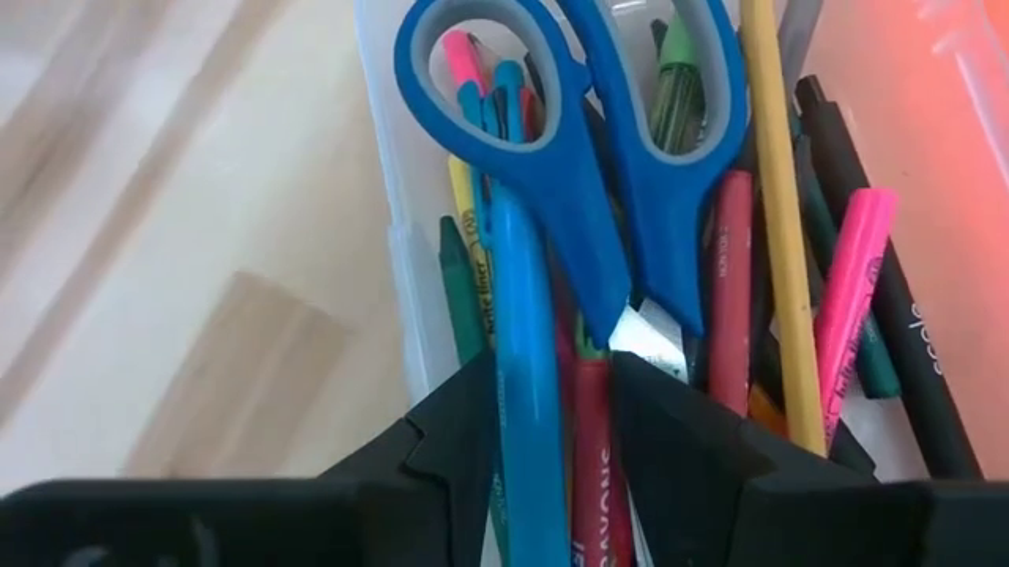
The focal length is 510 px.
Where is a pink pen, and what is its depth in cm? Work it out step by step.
Location: (852, 268)
Opposite edges: (820, 395), (876, 190)
Span in the image = √((876 − 820)² + (395 − 190)²) = 213 px
Real span ≈ 5.0 cm
Distance from the camera = focal length × real span ÷ span in the image = 510 × 5.0 ÷ 213 = 12.0 cm
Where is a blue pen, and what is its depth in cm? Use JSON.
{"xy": [528, 378], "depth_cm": 10.0}
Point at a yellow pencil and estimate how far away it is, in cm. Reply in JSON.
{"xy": [781, 207], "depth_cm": 11.3}
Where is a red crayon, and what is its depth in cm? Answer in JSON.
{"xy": [591, 459], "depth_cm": 10.3}
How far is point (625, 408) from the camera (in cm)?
9.5
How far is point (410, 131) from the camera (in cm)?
14.1
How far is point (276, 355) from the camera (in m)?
0.14
